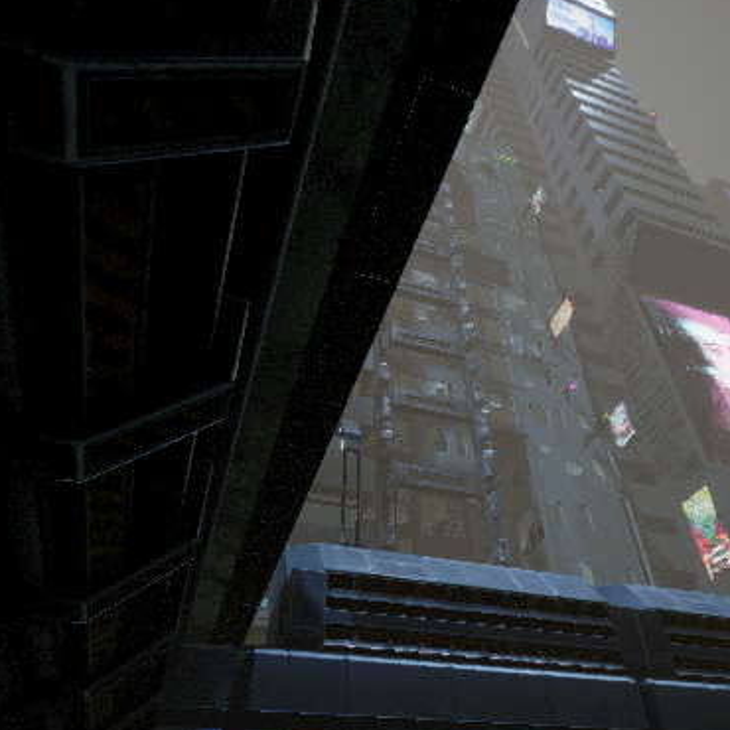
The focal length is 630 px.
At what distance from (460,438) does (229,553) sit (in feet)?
77.5

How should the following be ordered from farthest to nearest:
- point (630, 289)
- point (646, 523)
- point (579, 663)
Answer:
1. point (630, 289)
2. point (646, 523)
3. point (579, 663)

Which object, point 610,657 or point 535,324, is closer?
point 610,657

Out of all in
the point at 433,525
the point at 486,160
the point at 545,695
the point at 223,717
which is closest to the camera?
the point at 223,717

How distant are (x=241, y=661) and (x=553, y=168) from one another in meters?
56.3

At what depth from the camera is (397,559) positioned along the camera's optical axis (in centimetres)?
1043

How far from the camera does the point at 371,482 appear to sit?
73.0 ft

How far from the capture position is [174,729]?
7.14 metres

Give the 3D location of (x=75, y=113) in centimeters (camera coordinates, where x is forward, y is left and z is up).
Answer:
(147, 63, 55)

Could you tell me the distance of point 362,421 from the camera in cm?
2411

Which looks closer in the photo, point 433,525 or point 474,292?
point 433,525

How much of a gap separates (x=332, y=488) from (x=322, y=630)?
509 inches

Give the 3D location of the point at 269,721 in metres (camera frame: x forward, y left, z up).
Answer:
(7.47, 1.13, -4.27)

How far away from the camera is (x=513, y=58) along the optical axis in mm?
73737

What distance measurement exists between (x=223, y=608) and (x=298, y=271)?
199 inches

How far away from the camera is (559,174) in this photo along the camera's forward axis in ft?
181

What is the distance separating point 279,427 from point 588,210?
48.8 m

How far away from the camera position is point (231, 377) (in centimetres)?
270

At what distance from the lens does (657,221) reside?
43161mm

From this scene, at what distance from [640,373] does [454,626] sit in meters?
32.4

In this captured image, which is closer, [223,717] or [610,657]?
[223,717]

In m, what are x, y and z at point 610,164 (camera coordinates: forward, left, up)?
(47.33, -18.76, 15.15)

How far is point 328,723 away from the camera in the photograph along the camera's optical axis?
7.62 metres
